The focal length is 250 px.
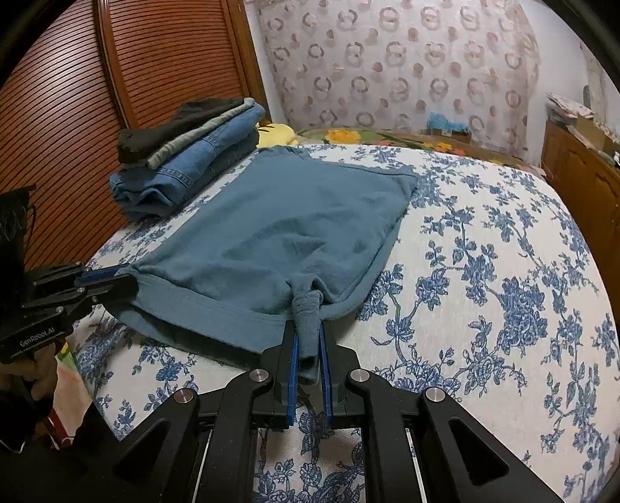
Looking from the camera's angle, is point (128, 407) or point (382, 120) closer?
point (128, 407)

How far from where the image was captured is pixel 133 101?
593 mm

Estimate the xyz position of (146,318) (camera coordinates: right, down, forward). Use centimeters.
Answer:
(-13.1, 5.1, 17.0)

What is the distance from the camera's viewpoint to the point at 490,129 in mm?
1491

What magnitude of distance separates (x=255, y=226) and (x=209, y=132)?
23.8 centimetres

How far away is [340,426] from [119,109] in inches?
37.64

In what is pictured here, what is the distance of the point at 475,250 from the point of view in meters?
0.184

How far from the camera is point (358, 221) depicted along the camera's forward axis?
0.716 feet

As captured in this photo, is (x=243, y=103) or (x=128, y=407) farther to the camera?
(x=243, y=103)

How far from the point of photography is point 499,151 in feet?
5.057

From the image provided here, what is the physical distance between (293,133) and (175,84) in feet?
2.129

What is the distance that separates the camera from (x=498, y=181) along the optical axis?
0.870ft

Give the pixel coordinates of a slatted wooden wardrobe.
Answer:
[72, 114]

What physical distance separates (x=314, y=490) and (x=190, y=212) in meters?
0.338

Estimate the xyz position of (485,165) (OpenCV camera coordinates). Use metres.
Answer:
(0.263, -0.135, 0.302)

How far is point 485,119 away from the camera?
1467mm

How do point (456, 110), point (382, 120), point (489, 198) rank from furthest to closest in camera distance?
point (382, 120) → point (456, 110) → point (489, 198)

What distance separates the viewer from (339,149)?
393 millimetres
